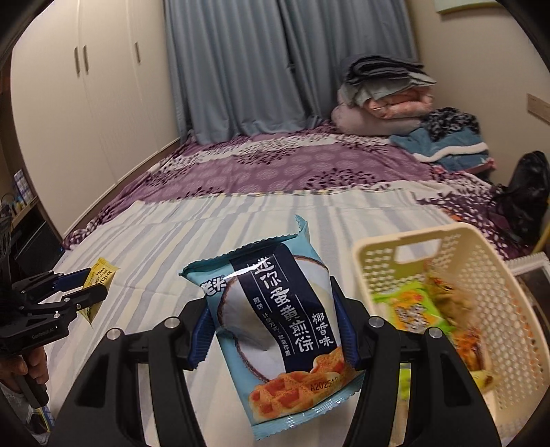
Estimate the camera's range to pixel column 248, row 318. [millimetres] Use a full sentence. Pixel column 248, row 318 appears at a camera distance of 87 millimetres.
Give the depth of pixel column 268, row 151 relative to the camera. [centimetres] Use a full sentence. From the viewpoint of this photo, pixel column 268, row 151 is 109.5 centimetres away.
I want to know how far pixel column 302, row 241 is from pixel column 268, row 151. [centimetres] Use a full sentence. Pixel column 302, row 241 and pixel column 268, row 151 are 107.2 centimetres apart.
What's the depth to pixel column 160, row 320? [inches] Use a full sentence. The distance between the lens and pixel column 160, row 320 is 10.8 inches.
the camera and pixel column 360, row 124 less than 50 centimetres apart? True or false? False.
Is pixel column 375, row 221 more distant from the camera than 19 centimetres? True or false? True.
